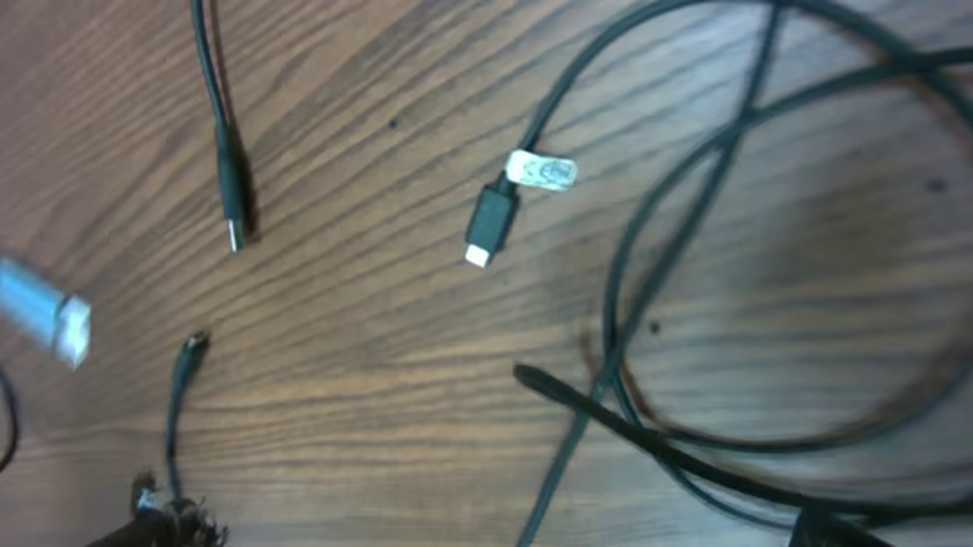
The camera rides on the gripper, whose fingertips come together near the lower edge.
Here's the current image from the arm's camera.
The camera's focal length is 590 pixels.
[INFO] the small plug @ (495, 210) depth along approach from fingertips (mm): 119
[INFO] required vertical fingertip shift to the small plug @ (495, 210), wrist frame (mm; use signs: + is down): -24
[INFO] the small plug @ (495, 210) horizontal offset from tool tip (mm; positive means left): 5
